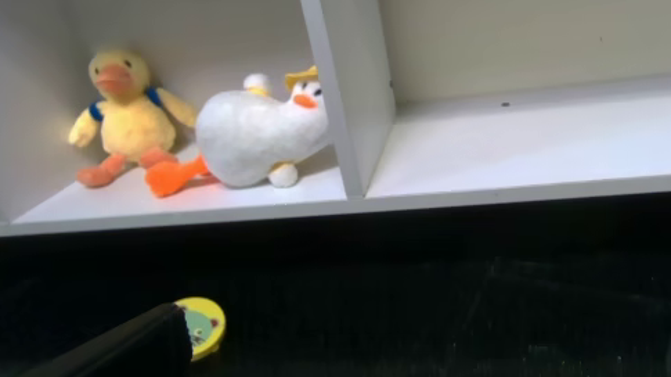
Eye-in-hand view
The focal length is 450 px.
- Which side edge of the image, left or right, would the yellow plush duck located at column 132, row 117 reach first if pushed sideways along the shortest route out?
= left
- Which side of the white duck plush is the midpoint between the white duck plush and the yellow plush duck, right or left?
= left
